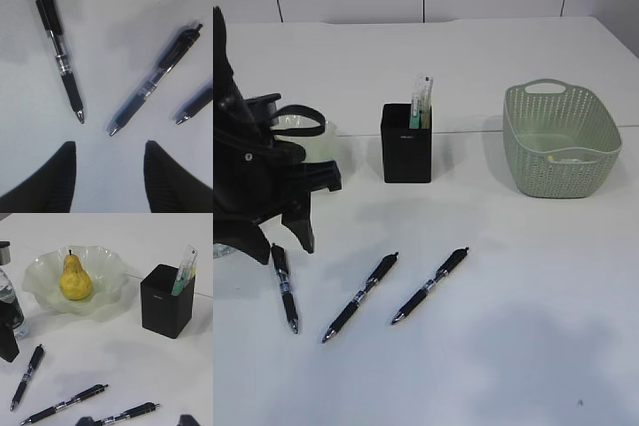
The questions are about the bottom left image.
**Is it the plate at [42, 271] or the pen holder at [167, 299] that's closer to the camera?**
The pen holder.

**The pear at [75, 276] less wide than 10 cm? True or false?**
True.

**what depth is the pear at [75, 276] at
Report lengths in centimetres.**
About 70.5 cm.

